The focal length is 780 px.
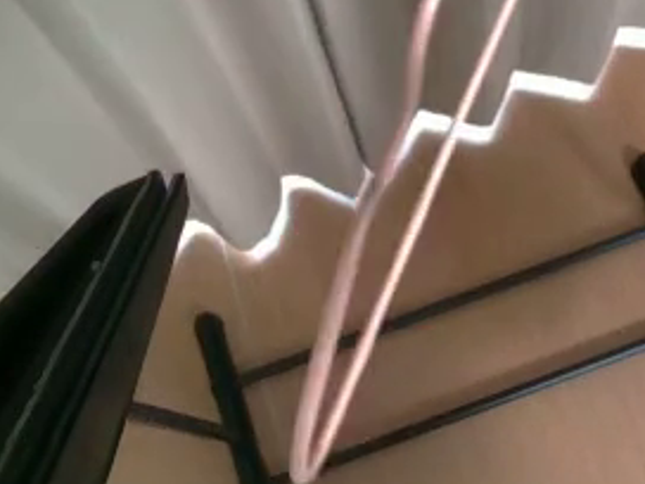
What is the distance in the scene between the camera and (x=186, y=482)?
3.973 ft

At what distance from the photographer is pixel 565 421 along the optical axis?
113.5 cm

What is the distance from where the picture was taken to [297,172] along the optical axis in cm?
128.9

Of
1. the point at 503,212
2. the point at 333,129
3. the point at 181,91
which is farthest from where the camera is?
the point at 503,212

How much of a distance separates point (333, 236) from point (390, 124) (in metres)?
0.211

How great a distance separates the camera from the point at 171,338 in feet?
4.182

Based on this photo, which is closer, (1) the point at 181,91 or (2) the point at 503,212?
(1) the point at 181,91

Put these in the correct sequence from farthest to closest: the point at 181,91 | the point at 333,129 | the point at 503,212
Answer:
the point at 503,212 > the point at 333,129 > the point at 181,91

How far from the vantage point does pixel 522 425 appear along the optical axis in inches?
45.08

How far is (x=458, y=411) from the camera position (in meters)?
1.157

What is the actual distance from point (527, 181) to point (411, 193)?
19.4 cm

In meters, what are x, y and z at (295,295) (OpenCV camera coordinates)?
(-0.039, 0.086, 1.265)

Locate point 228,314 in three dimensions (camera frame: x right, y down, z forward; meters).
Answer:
(-0.146, 0.116, 1.275)

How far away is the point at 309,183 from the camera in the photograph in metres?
1.310

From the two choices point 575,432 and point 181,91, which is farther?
point 575,432

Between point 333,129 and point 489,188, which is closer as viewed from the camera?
point 333,129

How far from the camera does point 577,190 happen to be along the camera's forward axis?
1.234 m

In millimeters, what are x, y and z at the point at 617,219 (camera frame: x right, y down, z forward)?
(480, -36, 1209)

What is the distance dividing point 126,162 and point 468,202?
1.767ft

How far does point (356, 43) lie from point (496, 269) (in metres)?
0.462

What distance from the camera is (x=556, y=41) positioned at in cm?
116.2

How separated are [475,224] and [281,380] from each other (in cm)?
39.9

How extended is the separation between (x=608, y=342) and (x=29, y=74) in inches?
34.48
